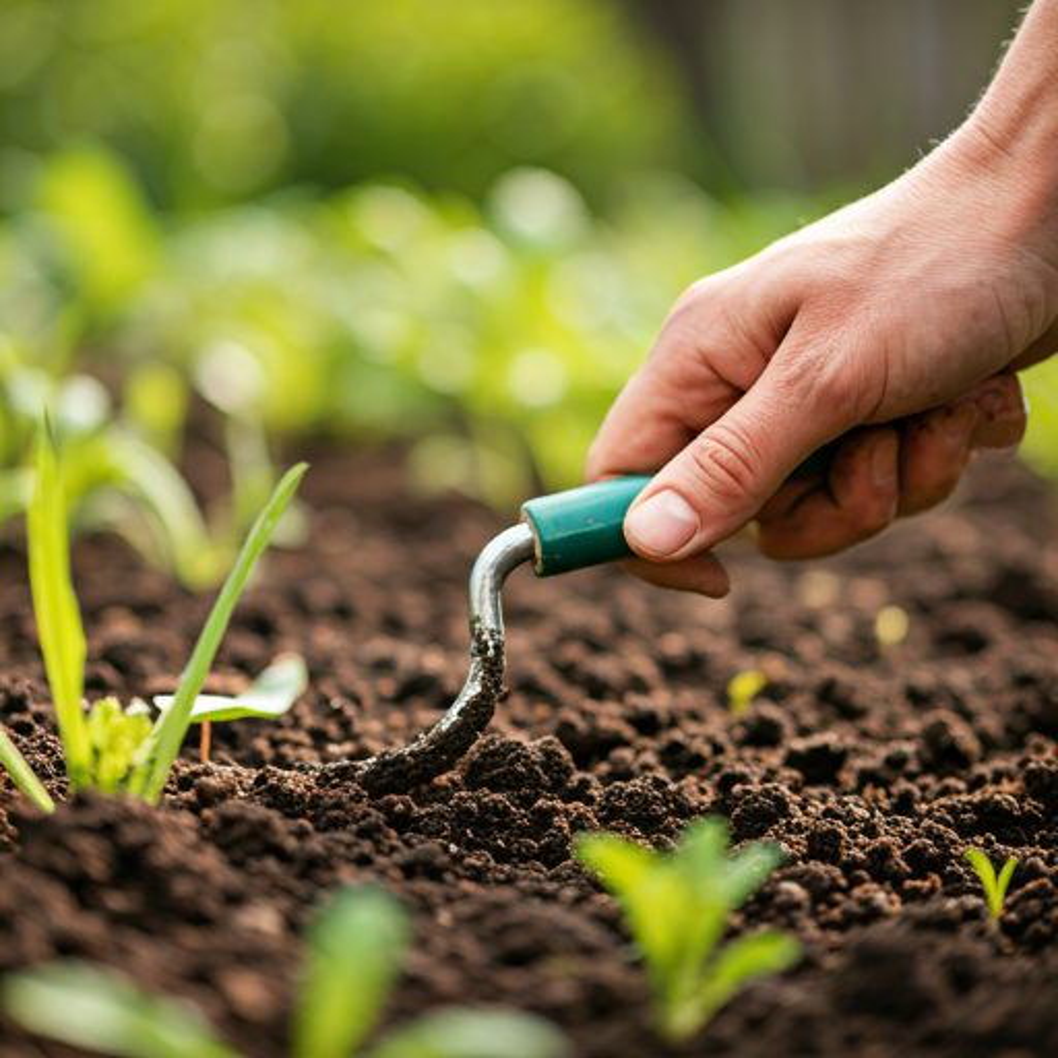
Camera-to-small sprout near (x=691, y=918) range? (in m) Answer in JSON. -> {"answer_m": 0.392}
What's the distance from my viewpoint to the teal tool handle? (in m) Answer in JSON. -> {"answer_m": 0.529}
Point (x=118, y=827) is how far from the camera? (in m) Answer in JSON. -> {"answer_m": 0.416}
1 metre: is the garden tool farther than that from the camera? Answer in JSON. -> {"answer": false}
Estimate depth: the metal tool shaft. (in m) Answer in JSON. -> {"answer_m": 0.517}
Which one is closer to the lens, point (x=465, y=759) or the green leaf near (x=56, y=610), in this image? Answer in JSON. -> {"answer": "green leaf near (x=56, y=610)"}
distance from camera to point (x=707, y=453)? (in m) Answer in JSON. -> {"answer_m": 0.523}
